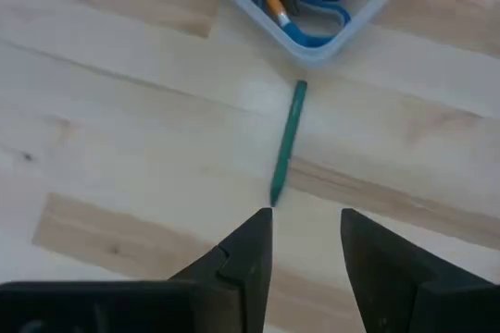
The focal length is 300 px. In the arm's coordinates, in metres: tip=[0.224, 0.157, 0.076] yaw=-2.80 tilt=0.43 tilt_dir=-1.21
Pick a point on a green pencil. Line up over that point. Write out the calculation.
Green pencil: at (281, 171)
Where the gripper would land: (296, 205)
Offset right in the picture ~ -0.011 m
Offset up in the picture ~ 0.023 m
Picture right, in the arm's axes = (cos(yaw), sin(yaw)) = (cos(-2.80), sin(-2.80)) = (-0.942, -0.335)
Picture up, in the arm's axes = (-sin(yaw), cos(yaw)) = (0.335, -0.942)
Move = offset right * picture right + offset up * picture up = -0.011 * (-0.942, -0.335) + 0.023 * (0.335, -0.942) = (0.018, -0.018) m
Target = tip + move = (0.224, 0.157) + (0.018, -0.018) = (0.242, 0.139) m
Distance to move = sqrt(0.018**2 + (-0.018)**2) = 0.025 m
Lined up before the move (within 0.02 m)? 0.025 >= 0.02, so no
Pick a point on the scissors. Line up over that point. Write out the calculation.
Scissors: at (294, 31)
Where the gripper would land: (296, 205)
Offset right in the picture ~ -0.002 m
Offset up in the picture ~ 0.114 m
Picture right, in the arm's axes = (cos(yaw), sin(yaw)) = (cos(-2.80), sin(-2.80)) = (-0.942, -0.335)
Picture up, in the arm's axes = (-sin(yaw), cos(yaw)) = (0.335, -0.942)
Move = offset right * picture right + offset up * picture up = -0.002 * (-0.942, -0.335) + 0.114 * (0.335, -0.942) = (0.040, -0.107) m
Target = tip + move = (0.224, 0.157) + (0.040, -0.107) = (0.264, 0.050) m
Distance to move = sqrt(0.040**2 + (-0.107)**2) = 0.114 m
Lined up before the move (within 0.02 m)? 0.114 >= 0.02, so no
